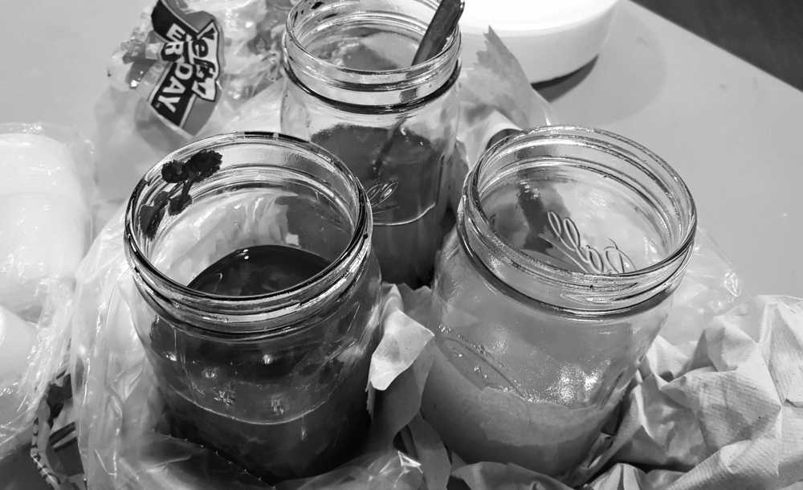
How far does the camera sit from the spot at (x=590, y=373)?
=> About 15.4 inches
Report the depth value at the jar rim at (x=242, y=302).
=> About 13.3 inches
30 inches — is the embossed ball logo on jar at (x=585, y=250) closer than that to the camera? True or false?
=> True
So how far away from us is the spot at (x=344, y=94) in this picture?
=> About 16.0 inches
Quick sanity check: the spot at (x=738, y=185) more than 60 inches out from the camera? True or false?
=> False
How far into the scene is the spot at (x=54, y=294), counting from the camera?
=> About 18.5 inches
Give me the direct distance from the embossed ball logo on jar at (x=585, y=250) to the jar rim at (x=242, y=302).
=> About 6.8 inches
